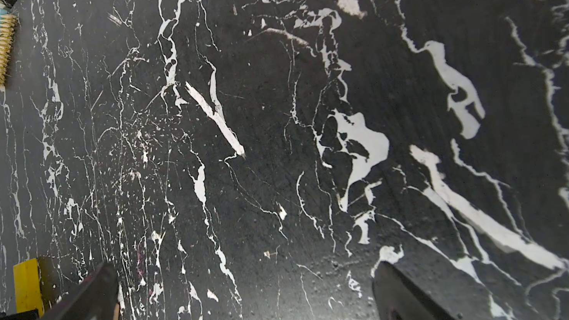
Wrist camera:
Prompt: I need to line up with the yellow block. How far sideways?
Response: Something like 11.1 inches left.

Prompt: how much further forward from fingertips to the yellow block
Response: Approx. 6.0 inches.

